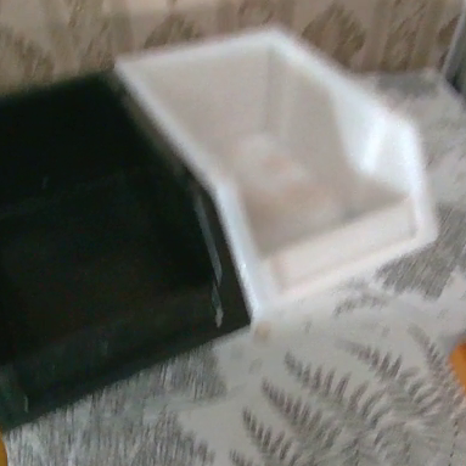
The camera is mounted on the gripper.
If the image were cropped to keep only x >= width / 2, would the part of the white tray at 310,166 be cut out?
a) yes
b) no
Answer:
b
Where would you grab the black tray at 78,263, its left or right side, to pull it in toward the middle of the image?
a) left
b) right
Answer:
b
